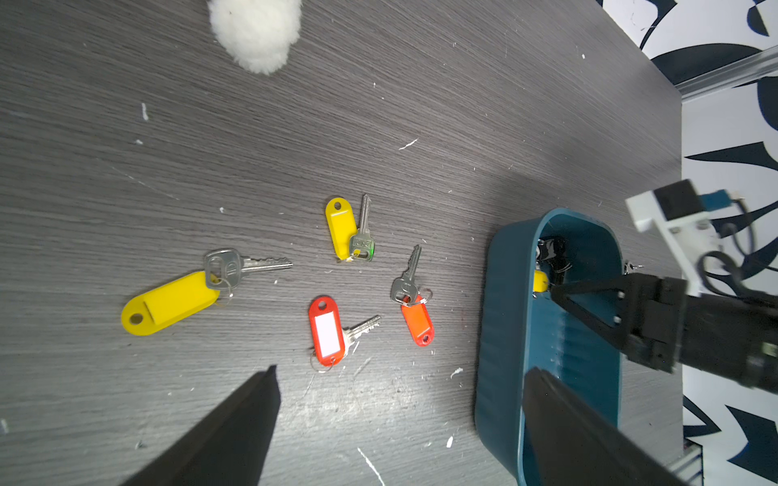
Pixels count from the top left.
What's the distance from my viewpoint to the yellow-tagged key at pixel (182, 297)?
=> About 16.8 cm.
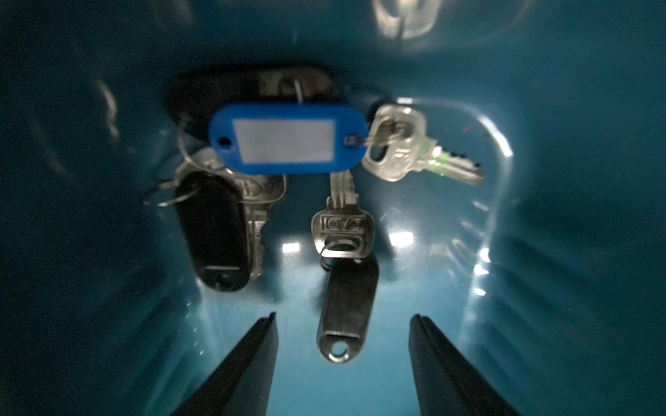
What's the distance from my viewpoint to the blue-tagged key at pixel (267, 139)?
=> About 6.8 cm.
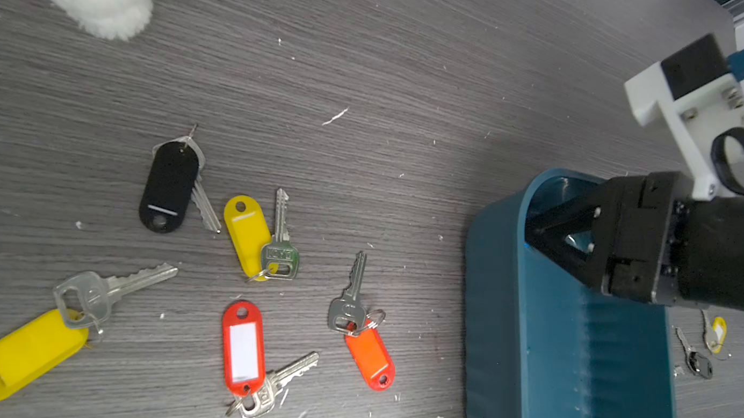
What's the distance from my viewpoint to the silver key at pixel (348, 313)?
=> About 23.7 cm.
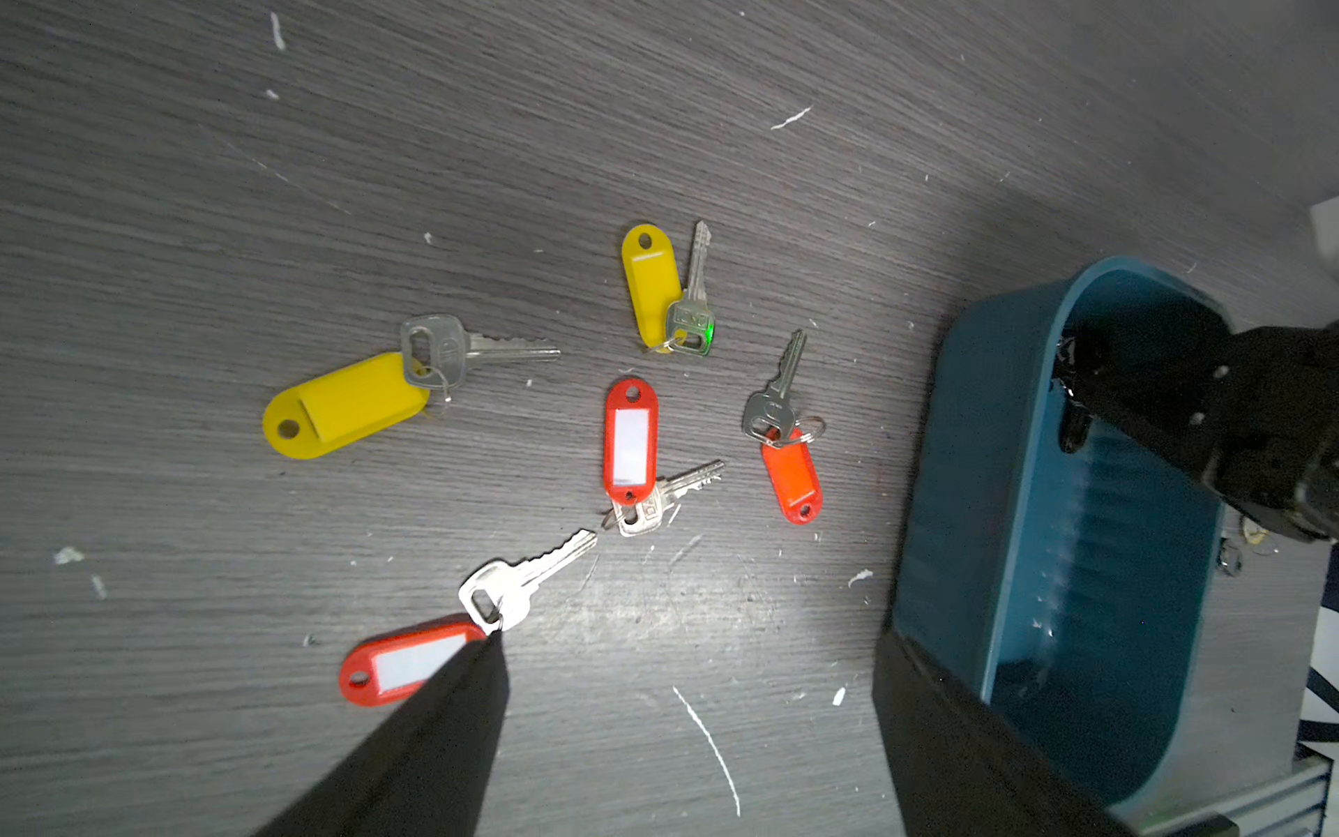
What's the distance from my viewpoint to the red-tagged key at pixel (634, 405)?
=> About 19.4 cm.
